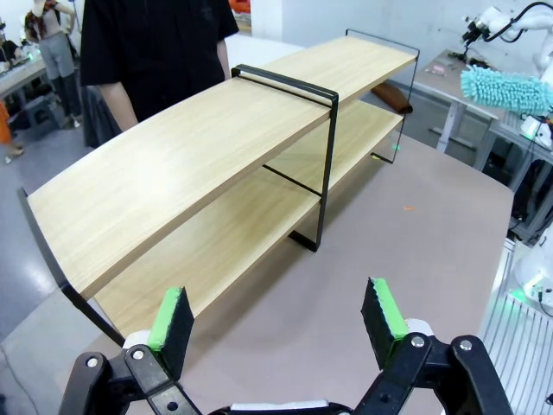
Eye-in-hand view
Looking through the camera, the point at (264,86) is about 0.475 meters away.
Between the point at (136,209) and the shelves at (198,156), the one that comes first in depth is the point at (136,209).
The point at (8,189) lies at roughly 2.018 meters from the camera.
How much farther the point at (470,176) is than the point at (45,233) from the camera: 0.580 meters.
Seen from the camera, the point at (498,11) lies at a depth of 1.112 meters.
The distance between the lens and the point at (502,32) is 1.137 meters.
